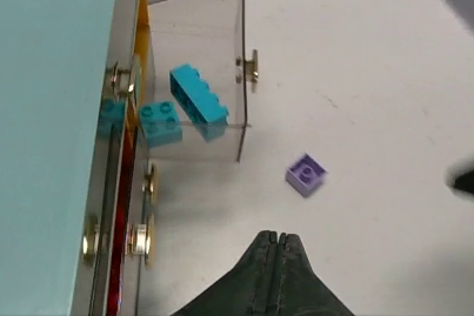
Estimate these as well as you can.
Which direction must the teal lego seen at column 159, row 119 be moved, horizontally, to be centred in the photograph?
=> right
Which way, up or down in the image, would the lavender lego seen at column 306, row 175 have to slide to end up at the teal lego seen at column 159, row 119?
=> up
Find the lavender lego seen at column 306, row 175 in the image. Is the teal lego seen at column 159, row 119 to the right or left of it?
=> left
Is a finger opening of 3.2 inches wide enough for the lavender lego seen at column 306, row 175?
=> yes
